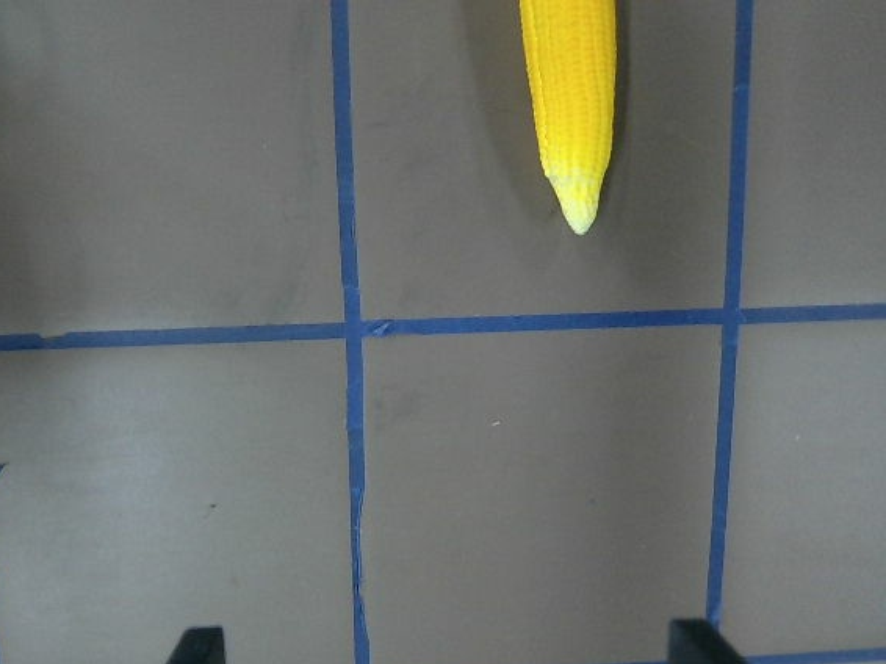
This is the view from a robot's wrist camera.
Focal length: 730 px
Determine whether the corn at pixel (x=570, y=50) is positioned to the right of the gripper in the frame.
yes
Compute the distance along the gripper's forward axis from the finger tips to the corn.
The corn is 239 mm ahead.
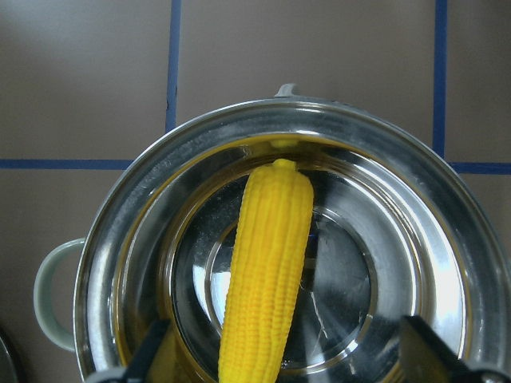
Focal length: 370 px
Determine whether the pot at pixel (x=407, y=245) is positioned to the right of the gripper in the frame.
yes
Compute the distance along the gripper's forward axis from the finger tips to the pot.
The pot is 97 mm ahead.
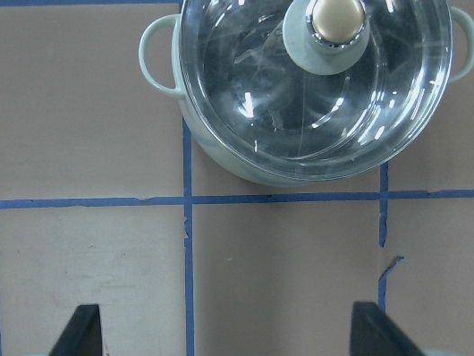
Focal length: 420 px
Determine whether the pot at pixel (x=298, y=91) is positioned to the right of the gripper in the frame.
yes
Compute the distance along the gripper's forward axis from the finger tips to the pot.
The pot is 268 mm ahead.
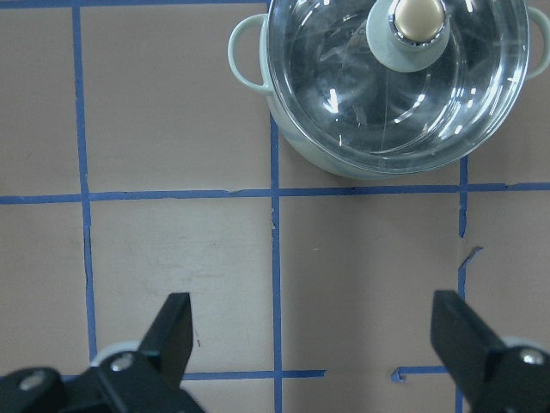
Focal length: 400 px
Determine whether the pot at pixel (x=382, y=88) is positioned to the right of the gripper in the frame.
yes
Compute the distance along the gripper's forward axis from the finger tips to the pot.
The pot is 267 mm ahead.
